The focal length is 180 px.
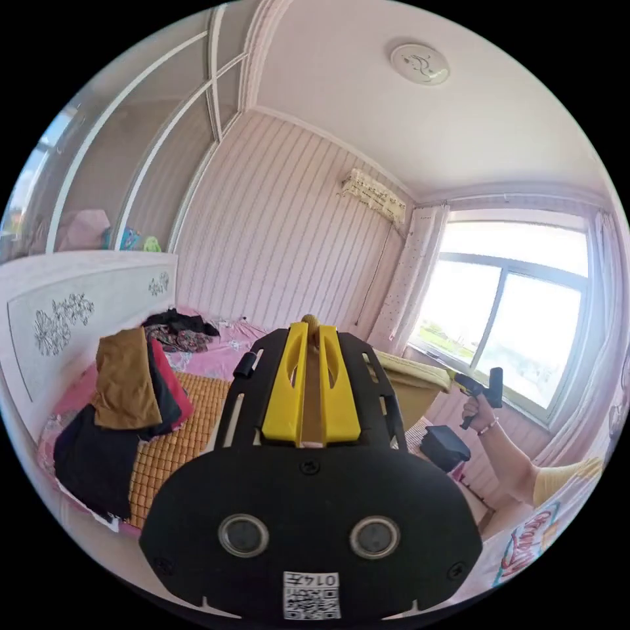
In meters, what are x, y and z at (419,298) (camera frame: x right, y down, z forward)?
(1.373, -0.318, 2.237)

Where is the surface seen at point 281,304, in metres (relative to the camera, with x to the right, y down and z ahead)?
(-0.435, -0.218, 2.217)

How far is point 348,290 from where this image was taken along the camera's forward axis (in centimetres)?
251.3

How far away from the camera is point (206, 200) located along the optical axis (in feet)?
4.910

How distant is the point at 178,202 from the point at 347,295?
237.8 cm

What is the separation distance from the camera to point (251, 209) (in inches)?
68.27

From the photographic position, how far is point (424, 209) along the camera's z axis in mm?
2391

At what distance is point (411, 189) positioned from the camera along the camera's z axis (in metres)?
2.386

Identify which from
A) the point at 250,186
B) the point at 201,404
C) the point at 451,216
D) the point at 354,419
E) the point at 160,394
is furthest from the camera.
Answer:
the point at 451,216

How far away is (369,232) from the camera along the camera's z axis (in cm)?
237.5

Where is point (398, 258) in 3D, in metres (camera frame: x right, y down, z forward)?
(1.310, -1.012, 2.695)

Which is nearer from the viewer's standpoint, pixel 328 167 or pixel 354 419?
pixel 354 419

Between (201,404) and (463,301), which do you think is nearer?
(201,404)

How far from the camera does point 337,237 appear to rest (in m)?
2.228

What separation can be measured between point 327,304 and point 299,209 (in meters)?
1.255

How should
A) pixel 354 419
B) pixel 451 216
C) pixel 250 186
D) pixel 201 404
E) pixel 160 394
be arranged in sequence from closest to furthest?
pixel 354 419
pixel 160 394
pixel 201 404
pixel 250 186
pixel 451 216

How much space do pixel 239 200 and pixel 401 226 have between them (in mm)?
2361

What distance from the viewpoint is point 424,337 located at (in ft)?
7.195

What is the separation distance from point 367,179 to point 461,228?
154.2cm

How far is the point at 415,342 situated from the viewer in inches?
86.42

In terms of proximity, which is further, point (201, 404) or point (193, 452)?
point (201, 404)

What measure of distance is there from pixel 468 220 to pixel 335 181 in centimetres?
200.1

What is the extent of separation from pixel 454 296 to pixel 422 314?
1.665 feet
